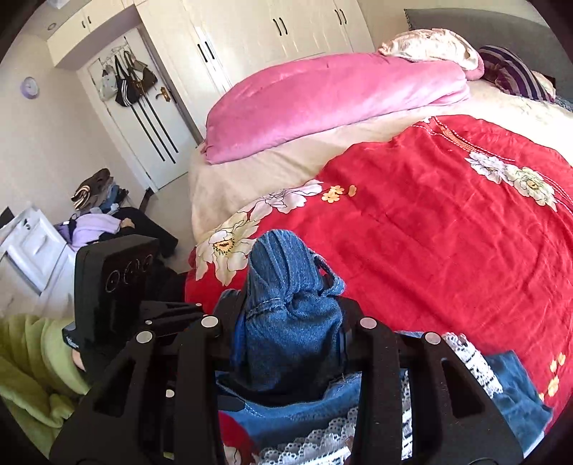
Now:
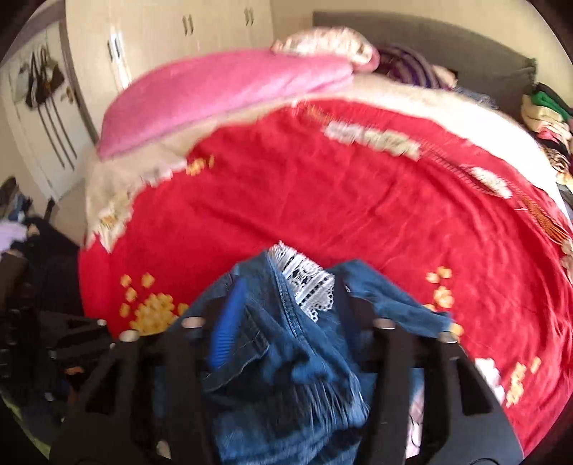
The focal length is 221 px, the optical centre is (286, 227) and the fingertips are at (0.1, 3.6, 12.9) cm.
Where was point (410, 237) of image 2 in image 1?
[549, 319]
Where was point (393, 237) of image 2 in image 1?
[537, 319]
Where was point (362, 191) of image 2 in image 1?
[517, 258]
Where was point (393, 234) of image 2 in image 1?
[538, 315]
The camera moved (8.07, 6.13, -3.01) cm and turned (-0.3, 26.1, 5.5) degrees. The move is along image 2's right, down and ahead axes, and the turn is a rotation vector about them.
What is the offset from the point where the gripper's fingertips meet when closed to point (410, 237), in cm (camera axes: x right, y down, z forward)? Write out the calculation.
Match in image 1: (549, 319)
Lens distortion: too large to triangulate
Estimated depth: about 22.7 cm
Right of the camera: about 14.4 cm
Down from the camera: about 1.1 cm
Offset = (right, down, depth) - fingertips = (14.4, 1.1, 22.7) - (0.1, 3.6, 12.9) = (14.3, -2.5, 9.8) cm
Between the fingers? no
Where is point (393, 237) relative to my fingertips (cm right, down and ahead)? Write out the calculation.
Match in image 1: (537, 319)
Lens distortion: too large to triangulate
Estimated depth: about 23.0 cm
Right of the camera: about 12.1 cm
Down from the camera: about 1.1 cm
Offset = (right, down, depth) - fingertips = (12.1, 1.1, 23.0) - (0.1, 3.6, 12.9) = (12.0, -2.5, 10.1) cm
Between the fingers? no
